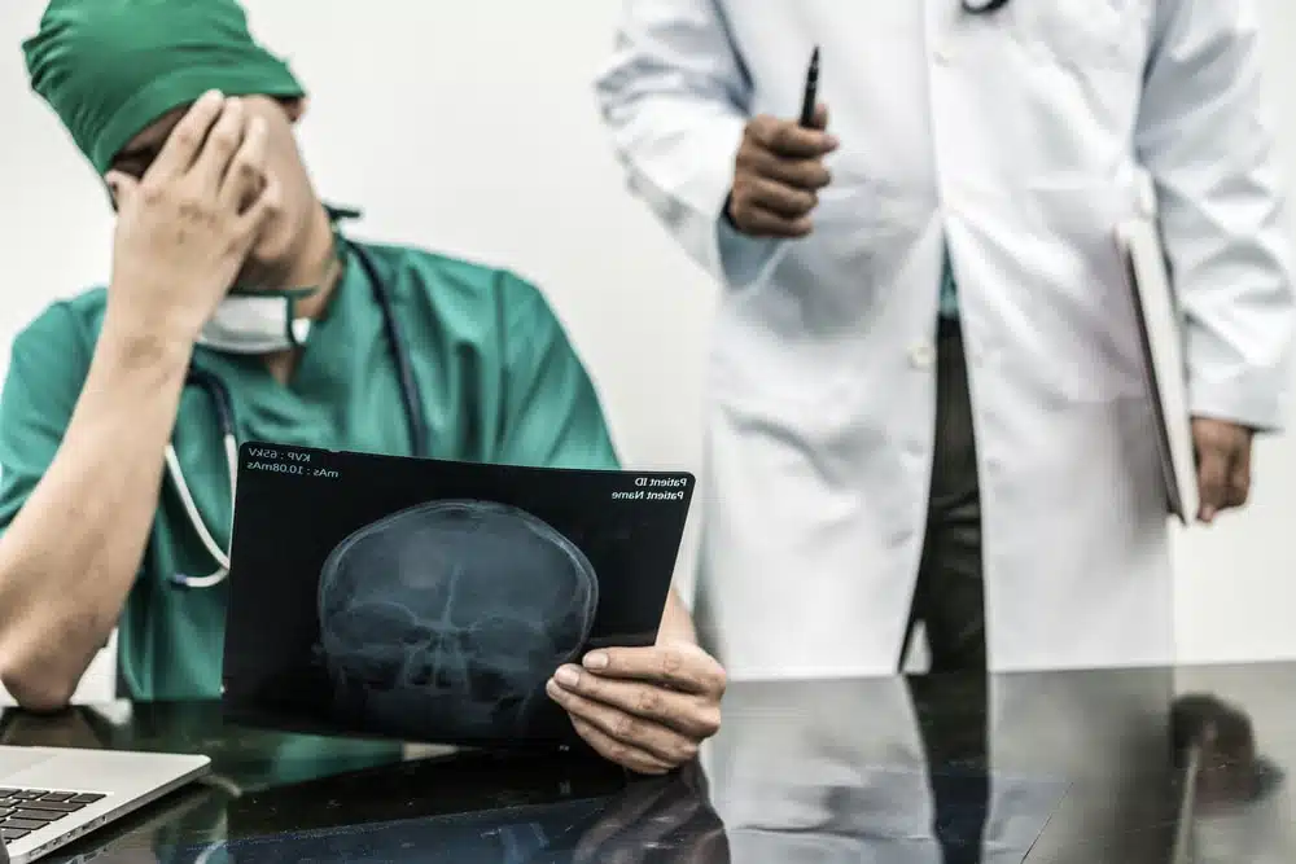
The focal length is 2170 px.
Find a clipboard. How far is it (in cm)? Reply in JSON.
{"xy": [1160, 359], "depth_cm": 195.4}
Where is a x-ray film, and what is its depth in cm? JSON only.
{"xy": [433, 591], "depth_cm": 144.0}
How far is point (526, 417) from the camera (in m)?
1.929
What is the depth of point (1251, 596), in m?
2.715
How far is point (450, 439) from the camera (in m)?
1.905
